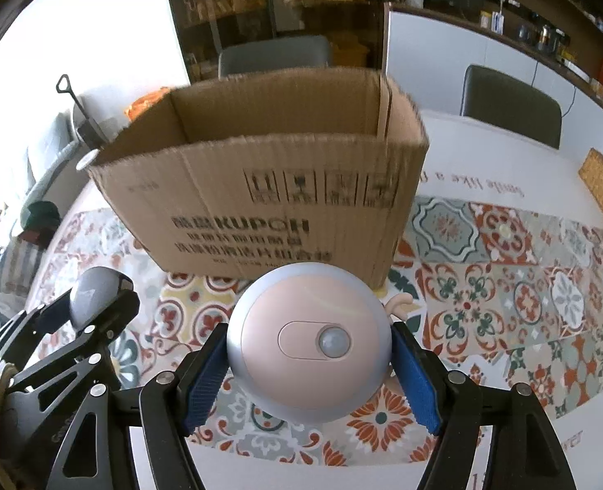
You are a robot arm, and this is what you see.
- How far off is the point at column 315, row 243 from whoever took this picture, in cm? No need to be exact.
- It's roughly 18 centimeters from the lens.
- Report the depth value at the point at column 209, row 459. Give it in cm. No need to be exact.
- 15 centimeters.
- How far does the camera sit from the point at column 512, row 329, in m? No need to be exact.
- Roughly 0.18 meters.
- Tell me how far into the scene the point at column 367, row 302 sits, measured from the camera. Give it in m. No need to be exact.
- Roughly 0.10 meters.
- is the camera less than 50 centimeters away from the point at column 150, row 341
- Yes.
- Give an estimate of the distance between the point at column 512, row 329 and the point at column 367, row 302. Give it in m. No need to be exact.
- Roughly 0.22 meters in a straight line.
